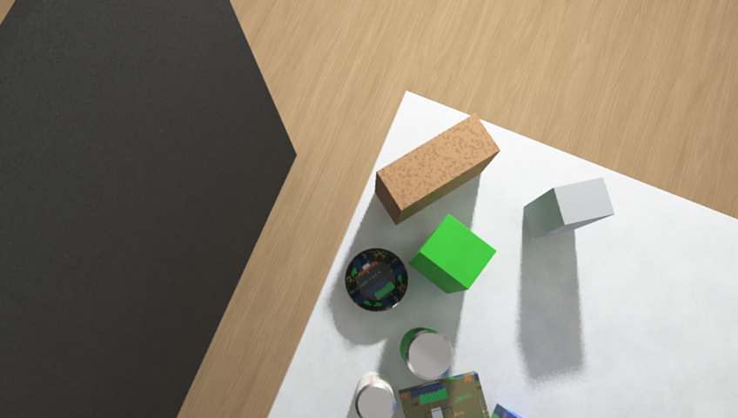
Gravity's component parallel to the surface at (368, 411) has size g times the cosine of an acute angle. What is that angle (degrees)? 90
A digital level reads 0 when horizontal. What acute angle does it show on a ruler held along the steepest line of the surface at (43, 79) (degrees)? 90
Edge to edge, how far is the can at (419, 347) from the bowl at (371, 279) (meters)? 0.045
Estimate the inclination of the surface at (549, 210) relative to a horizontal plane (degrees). 90
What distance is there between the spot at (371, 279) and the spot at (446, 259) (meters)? 0.197
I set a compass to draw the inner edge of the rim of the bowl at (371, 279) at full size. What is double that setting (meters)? 0.097
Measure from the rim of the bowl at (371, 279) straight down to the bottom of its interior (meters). 0.030
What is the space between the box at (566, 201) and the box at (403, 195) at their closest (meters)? 0.089
